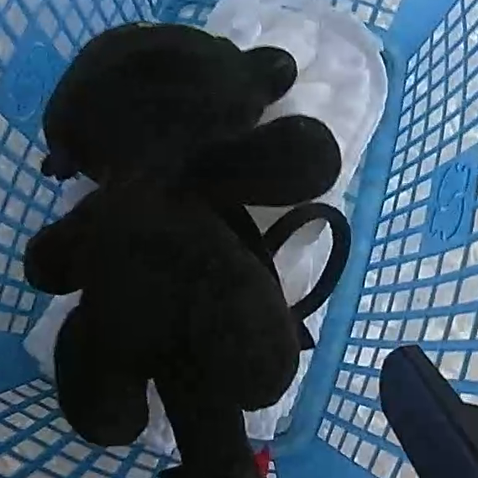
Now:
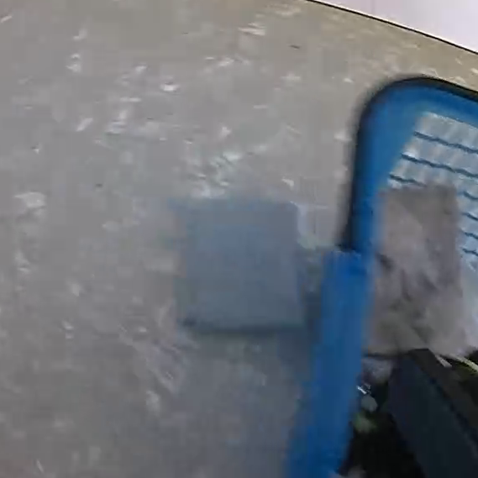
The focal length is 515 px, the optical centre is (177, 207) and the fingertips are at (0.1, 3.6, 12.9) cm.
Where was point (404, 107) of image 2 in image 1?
out of view
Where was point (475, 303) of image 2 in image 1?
[341, 50]
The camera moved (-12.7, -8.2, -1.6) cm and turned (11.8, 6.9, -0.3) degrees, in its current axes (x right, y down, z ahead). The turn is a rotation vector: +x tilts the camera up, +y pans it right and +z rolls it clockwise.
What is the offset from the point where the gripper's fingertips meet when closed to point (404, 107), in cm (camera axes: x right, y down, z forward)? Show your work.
In image 1: out of view, so can't triangulate
Depth: about 20.2 cm
Right of the camera: about 9.7 cm
Down from the camera: about -4.2 cm
Offset = (right, down, depth) - fingertips = (9.7, -4.2, 20.2) - (0.1, 3.6, 12.9) = (9.6, -7.8, 7.3) cm
Between the fingers? no
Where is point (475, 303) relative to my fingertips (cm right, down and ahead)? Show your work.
In image 1: (341, 50)
Lens distortion: too large to triangulate
Depth: about 24.1 cm
Right of the camera: about 16.0 cm
Down from the camera: about 5.2 cm
Offset = (right, down, depth) - fingertips = (16.0, 5.2, 24.1) - (0.1, 3.6, 12.9) = (15.9, 1.6, 11.2) cm
Between the fingers? no
